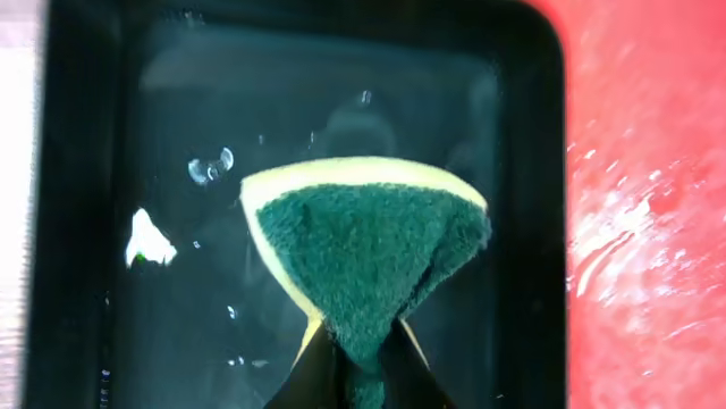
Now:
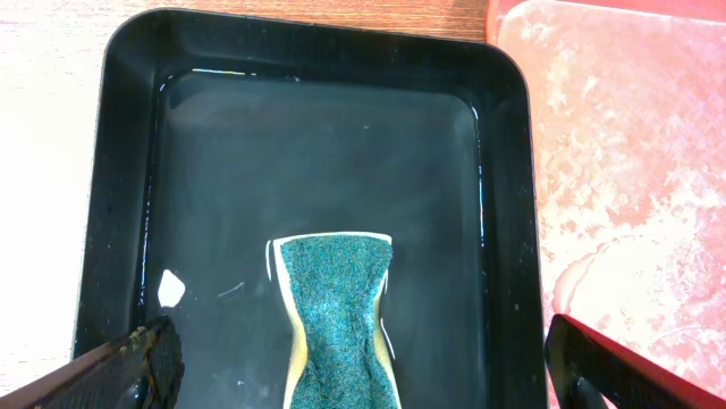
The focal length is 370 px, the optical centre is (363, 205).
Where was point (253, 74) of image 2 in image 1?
[240, 24]
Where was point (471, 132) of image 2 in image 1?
[491, 97]
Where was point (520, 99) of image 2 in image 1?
[553, 63]
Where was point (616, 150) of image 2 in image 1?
[650, 126]
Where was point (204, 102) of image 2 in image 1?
[182, 57]
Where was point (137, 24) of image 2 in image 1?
out of view
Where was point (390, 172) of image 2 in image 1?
[398, 144]
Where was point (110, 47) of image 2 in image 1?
out of view
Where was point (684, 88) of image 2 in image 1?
out of view
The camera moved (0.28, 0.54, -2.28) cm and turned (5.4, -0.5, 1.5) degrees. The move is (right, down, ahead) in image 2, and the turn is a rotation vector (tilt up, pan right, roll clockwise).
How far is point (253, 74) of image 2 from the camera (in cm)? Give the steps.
In image 1: (240, 24)
Lens distortion: small
With the camera's turn undone = (240, 24) rotated by (-5.4, 0.5, -1.5) degrees = (244, 69)
Parallax in x = 244 - 253 = -9 px, too small to triangulate
Depth by eye ≈ 19.2 cm
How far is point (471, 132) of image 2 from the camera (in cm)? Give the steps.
In image 1: (491, 97)
Lens distortion: small
With the camera's turn undone = (491, 97) rotated by (-5.4, 0.5, -1.5) degrees = (489, 130)
Parallax in x = 489 - 471 = 18 px
Pixels from centre = 489 - 363 = 126 px
Depth = (focal length × move right - pixels from centre × move ahead) / parallax = (370 × 0.28 - 126 × (-2.28)) / 18 = (103.6 - (-287.28)) / 18 = 390.88 / 18 = 21.7 cm
